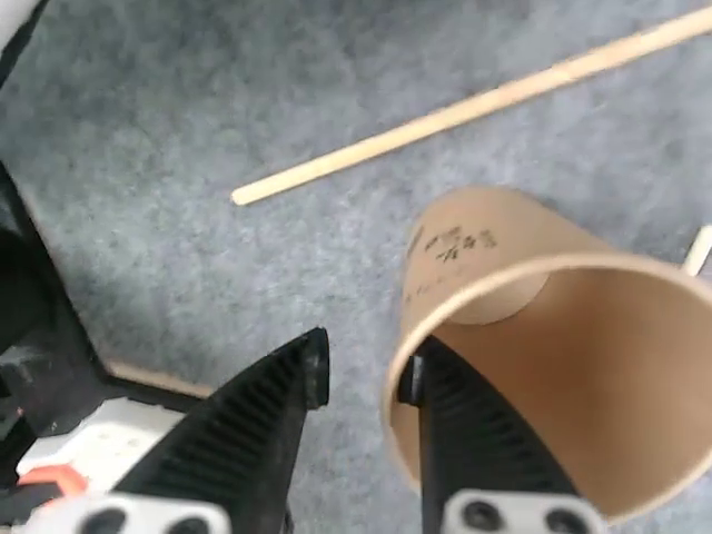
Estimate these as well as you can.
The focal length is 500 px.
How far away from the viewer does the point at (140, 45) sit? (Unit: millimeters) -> approximately 160 millimetres
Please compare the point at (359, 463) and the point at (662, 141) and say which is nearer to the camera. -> the point at (662, 141)
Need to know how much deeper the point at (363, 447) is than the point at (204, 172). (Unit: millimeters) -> approximately 49 millimetres
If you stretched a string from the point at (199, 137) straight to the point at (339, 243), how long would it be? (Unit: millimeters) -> approximately 61 millimetres
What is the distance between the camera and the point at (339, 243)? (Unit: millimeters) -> approximately 189 millimetres
